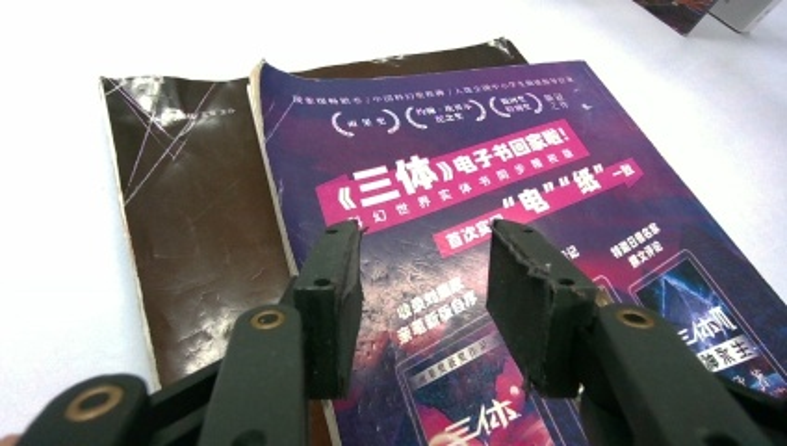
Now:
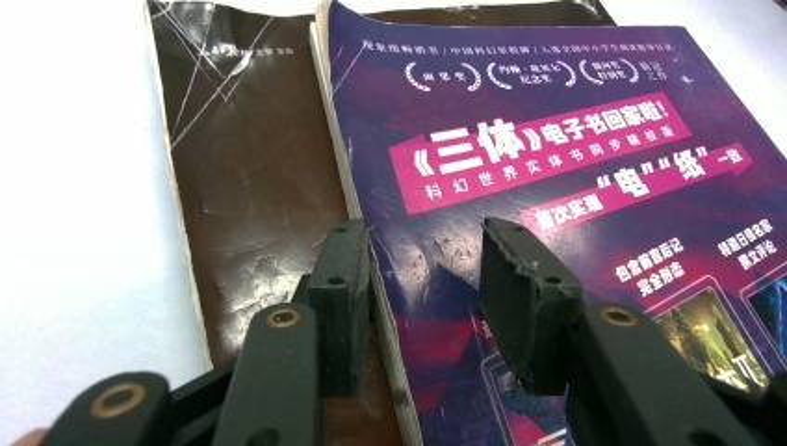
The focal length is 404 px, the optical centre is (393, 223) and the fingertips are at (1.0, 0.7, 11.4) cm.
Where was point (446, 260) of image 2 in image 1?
[366, 280]
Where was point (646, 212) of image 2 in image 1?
[547, 226]
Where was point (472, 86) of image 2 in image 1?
[391, 129]
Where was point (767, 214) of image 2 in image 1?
[655, 218]
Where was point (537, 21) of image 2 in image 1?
[453, 66]
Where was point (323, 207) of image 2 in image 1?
[261, 244]
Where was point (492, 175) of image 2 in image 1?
[408, 205]
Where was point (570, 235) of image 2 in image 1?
[477, 251]
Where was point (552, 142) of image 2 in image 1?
[462, 171]
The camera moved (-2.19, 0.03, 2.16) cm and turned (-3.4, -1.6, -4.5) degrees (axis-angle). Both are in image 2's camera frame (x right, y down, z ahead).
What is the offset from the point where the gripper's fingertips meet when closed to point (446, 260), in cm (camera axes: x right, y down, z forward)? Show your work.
Same point in image 1: (366, 280)
Lens distortion: small
Corrected for the turn = (366, 280) rotated by (3.4, 1.6, 4.5) degrees = (374, 254)
Shift in x = 374 - 446 = -72 px
Pixels from centre = 374 - 393 = -19 px
Depth = (focal length · move right - pixels from centre · move ahead) / shift = (404 · (-2.19) - (-19) · 2.16) / (-72) = (-884.76 - (-41.04)) / (-72) = -843.72 / (-72) = 11.7 cm
Right of the camera = (x - centre x) · depth / focal length = (446 - 393) · 11.7 / 404 = 1.5 cm
Down from the camera = (y - centre y) · depth / focal length = (260 - 223) · 11.7 / 404 = 1.1 cm
From the fingertips = (right, down, depth) - fingertips = (1.5, 1.1, 11.7) - (1.0, 0.7, 11.4) = (0.5, 0.4, 0.3) cm
If I closed now, would that point be between the fingertips? yes
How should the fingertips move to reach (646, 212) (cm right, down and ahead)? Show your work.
Same point in image 1: (547, 226)
Lens distortion: small
Corrected for the turn = (547, 226) rotated by (3.4, 1.6, 4.5) degrees = (560, 215)
Shift in x = 560 - 646 = -86 px
Pixels from centre = 560 - 393 = 167 px
Depth = (focal length · move right - pixels from centre · move ahead) / shift = (404 · (-2.19) - 167 · 2.16) / (-86) = (-884.76 - 360.72) / (-86) = -1245.48 / (-86) = 14.5 cm
Right of the camera = (x - centre x) · depth / focal length = (646 - 393) · 14.5 / 404 = 9.1 cm
Down from the camera = (y - centre y) · depth / focal length = (212 - 223) · 14.5 / 404 = -0.4 cm
From the fingertips = (right, down, depth) - fingertips = (9.1, -0.4, 14.5) - (1.0, 0.7, 11.4) = (8.1, -1.1, 3.1) cm
If I closed now, would that point be between the fingertips? no
